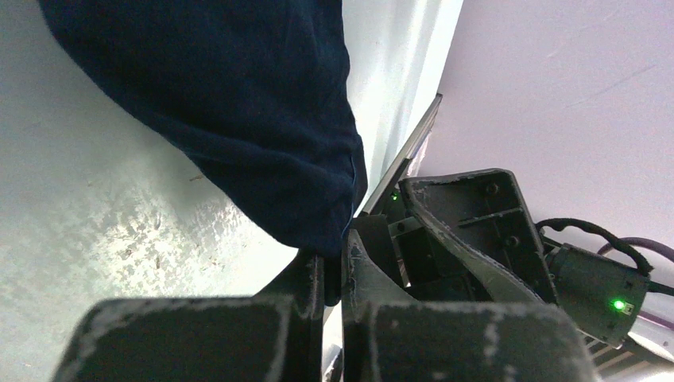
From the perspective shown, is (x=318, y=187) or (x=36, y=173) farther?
(x=318, y=187)

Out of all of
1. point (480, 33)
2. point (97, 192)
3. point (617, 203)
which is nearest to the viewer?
point (97, 192)

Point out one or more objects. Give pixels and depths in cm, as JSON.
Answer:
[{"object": "table", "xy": [96, 223], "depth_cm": 10.6}]

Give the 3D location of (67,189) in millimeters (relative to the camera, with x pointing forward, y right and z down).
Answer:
(93, -75, -1)

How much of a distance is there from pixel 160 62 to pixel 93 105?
0.070 ft

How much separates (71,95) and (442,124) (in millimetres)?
763

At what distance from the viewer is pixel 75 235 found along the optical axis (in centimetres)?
10.1

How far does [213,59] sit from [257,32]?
0.023 m

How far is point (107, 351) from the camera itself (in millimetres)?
31

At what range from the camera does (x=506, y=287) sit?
15.6 centimetres

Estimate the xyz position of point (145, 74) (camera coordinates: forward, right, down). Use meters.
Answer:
(0.090, -0.052, -0.031)

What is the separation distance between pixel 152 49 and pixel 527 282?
0.635 ft

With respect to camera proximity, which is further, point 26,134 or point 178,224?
point 178,224

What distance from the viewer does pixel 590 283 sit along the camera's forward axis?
0.740ft

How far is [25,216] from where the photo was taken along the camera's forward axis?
0.283 feet

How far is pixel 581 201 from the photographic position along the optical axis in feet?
2.392

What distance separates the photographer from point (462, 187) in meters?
0.190

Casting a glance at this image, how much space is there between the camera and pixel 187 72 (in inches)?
3.82
